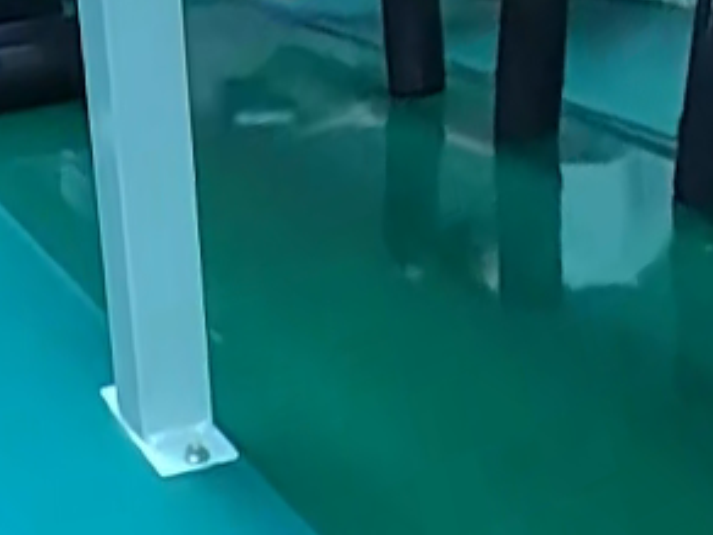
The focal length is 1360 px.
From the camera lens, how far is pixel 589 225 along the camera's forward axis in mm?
1591

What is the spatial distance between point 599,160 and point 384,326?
30.1 centimetres

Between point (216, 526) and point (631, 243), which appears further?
point (631, 243)

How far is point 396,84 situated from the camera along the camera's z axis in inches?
50.32

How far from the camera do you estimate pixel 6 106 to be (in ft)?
4.11

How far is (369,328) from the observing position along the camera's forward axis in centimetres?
150.6

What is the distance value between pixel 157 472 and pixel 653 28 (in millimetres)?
1150

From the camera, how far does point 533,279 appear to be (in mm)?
1313

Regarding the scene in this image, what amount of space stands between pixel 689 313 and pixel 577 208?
0.59 meters

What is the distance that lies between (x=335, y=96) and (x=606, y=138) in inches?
12.37

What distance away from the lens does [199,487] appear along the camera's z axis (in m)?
0.64

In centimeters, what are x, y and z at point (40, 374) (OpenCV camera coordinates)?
(-17.2, 5.9, 73.0)

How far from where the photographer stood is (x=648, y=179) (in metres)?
1.59

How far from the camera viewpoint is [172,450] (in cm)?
65.1

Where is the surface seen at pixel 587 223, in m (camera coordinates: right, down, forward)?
(0.263, -0.051, 1.587)

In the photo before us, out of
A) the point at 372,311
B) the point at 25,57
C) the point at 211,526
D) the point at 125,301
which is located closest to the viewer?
the point at 211,526

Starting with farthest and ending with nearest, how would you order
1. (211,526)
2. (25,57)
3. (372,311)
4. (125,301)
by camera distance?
(372,311)
(25,57)
(125,301)
(211,526)

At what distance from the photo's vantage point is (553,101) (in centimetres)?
112.3

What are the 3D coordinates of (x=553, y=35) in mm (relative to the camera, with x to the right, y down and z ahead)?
(159, -189, 1124)

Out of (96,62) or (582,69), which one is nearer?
(96,62)

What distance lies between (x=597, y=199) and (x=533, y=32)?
50.8 centimetres

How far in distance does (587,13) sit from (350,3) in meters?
0.28

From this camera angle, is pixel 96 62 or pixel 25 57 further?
pixel 25 57
